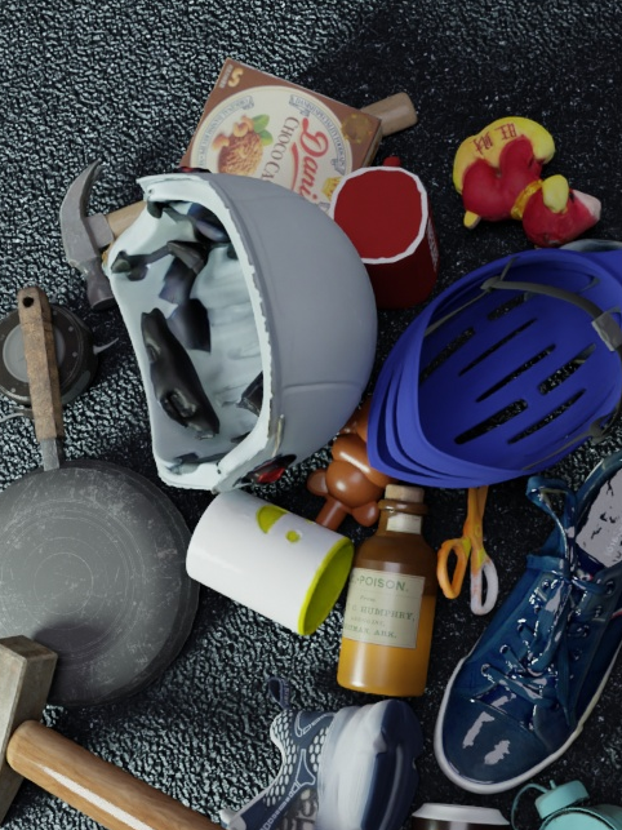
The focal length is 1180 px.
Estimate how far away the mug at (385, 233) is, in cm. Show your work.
Edges: (359, 169), (426, 299)
True span parallel to the image plane ~ 12.1 cm
Apparent span = sqrt((426 - 359)**2 + (299 - 169)**2) = 146 px
Depth = focal length * true span / apparent span = 1180 * 12.1 / 146 = 97.8 cm
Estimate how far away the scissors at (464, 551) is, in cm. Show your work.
Edges: (468, 488), (482, 615)
True span parallel to the image plane ~ 10.0 cm
Apparent span = sqrt((482 - 468)**2 + (615 - 488)**2) = 128 px
Depth = focal length * true span / apparent span = 1180 * 10.0 / 128 = 92.2 cm
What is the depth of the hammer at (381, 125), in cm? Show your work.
Edges: (85, 282), (407, 93)
True span parallel to the image plane ~ 32.7 cm
Apparent span = sqrt((407 - 85)**2 + (282 - 93)**2) = 373 px
Depth = focal length * true span / apparent span = 1180 * 32.7 / 373 = 103.4 cm
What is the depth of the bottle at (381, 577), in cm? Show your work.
Edges: (405, 485), (379, 695)
True span parallel to the image plane ~ 16.1 cm
Apparent span = sqrt((405 - 379)**2 + (695 - 485)**2) = 212 px
Depth = focal length * true span / apparent span = 1180 * 16.1 / 212 = 89.6 cm
